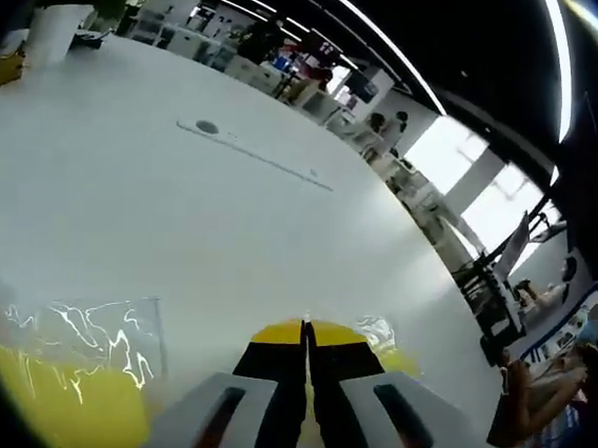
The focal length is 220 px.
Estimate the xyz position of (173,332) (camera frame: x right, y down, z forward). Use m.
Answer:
(-0.075, 0.065, 0.105)

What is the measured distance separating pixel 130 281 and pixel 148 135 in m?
0.186

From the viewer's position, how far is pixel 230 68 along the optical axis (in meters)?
1.997

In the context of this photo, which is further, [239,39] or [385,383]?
[239,39]

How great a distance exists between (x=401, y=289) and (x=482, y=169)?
520.8 centimetres

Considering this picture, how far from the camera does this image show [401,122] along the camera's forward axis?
2.987 meters

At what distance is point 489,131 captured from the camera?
9.828ft

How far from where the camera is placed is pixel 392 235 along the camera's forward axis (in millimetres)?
450

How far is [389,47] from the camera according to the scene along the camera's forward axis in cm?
371.9

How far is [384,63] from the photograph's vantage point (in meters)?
4.414

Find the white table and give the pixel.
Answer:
(208, 226)

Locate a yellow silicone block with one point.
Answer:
[387, 354]

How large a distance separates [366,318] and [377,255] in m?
0.141

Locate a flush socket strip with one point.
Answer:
[251,150]

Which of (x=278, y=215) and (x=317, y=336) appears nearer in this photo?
(x=317, y=336)

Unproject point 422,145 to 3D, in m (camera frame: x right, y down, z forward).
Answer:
(3.166, -1.996, 4.833)

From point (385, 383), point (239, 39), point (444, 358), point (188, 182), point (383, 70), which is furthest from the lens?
point (383, 70)

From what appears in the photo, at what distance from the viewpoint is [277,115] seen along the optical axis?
607 millimetres

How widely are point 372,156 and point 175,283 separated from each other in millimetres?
3692

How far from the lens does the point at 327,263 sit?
24.6 centimetres
